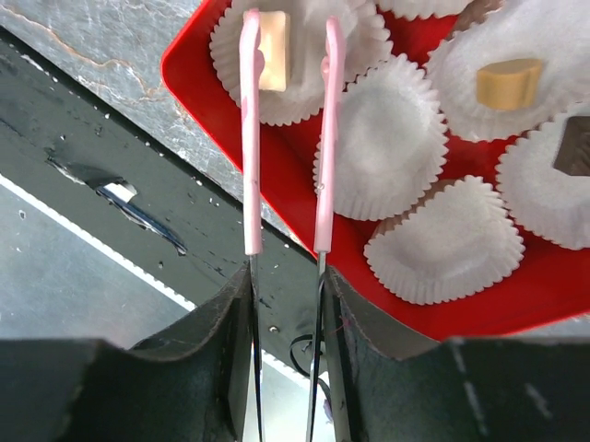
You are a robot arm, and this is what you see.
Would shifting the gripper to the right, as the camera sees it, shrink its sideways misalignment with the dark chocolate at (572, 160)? Yes.
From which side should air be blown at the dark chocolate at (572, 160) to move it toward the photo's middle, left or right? Right.
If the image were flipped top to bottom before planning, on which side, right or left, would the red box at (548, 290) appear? Right.
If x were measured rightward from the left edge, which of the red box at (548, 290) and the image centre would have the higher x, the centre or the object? The object.
